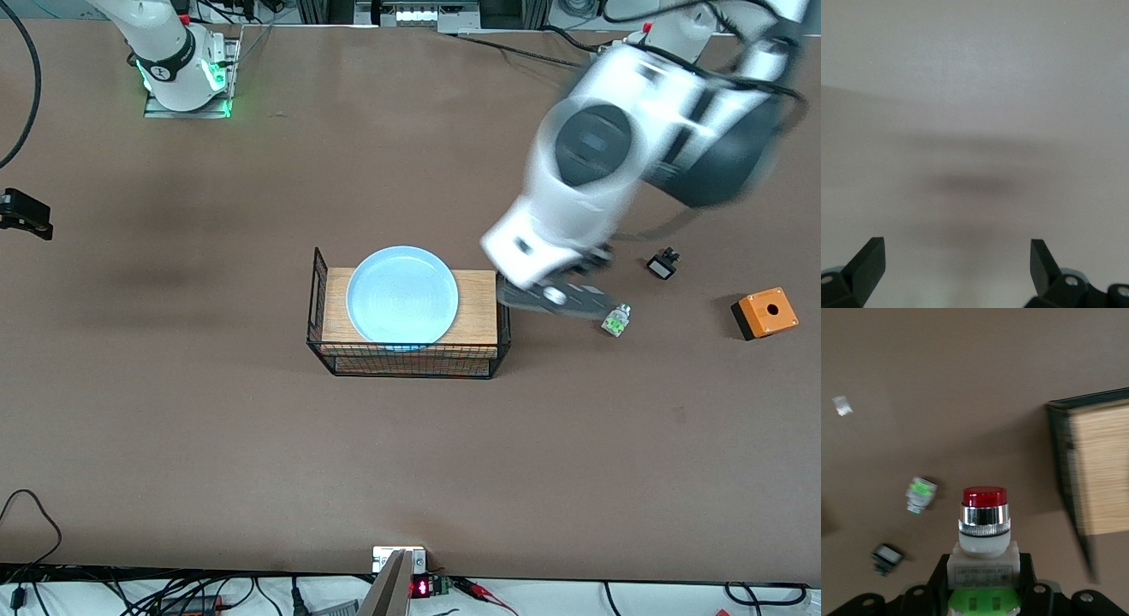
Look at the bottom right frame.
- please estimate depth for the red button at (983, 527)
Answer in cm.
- Approx. 13.8 cm
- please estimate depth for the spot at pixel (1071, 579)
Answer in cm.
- Approx. 48.8 cm
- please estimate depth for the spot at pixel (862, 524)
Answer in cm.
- Approx. 54.6 cm
